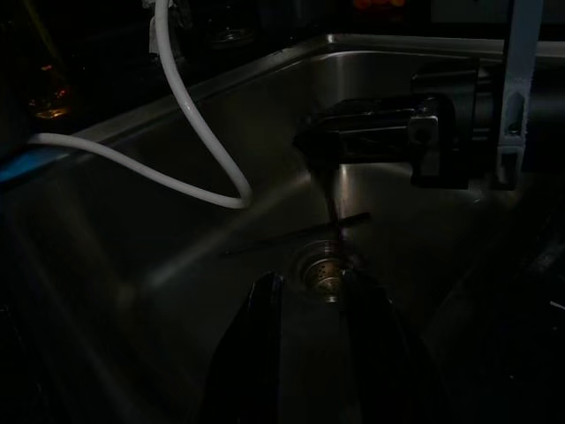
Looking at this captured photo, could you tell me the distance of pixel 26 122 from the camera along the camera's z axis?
343mm

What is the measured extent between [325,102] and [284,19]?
15.1 cm

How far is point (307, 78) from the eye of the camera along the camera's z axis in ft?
1.82

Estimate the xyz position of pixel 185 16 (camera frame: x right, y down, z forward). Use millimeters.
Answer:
(-116, -226, 416)

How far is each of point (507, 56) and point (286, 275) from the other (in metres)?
0.37

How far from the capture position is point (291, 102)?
0.55 m

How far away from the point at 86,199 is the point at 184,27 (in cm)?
23.4

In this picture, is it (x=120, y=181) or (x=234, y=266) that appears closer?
(x=120, y=181)

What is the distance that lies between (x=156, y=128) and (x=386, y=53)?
1.159 feet

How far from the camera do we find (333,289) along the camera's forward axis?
0.46m

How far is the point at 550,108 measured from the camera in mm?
161

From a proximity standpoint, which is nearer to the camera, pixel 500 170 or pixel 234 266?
pixel 500 170

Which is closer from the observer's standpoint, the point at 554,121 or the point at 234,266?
the point at 554,121

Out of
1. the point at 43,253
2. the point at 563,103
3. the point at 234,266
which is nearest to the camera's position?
the point at 563,103

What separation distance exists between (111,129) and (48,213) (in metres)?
0.12

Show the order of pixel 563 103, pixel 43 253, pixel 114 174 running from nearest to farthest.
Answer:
pixel 563 103 → pixel 43 253 → pixel 114 174

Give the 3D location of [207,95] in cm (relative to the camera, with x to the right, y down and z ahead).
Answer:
(-9.9, -14.7, 46.1)

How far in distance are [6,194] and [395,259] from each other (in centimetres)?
43.8

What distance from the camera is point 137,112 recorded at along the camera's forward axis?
16.36 inches

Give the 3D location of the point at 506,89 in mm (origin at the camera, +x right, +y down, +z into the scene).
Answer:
(101, -54, 160)

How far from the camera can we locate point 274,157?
564 mm

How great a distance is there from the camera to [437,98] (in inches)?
6.92

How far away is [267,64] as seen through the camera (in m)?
0.52
